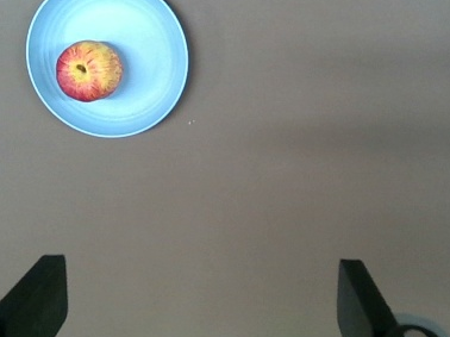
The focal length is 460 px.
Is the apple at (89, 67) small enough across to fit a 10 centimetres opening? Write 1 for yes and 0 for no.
1
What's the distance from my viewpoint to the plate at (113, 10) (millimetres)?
567 millimetres
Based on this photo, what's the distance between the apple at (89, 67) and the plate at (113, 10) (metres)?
0.087 metres
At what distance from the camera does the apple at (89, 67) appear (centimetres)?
52.4 centimetres
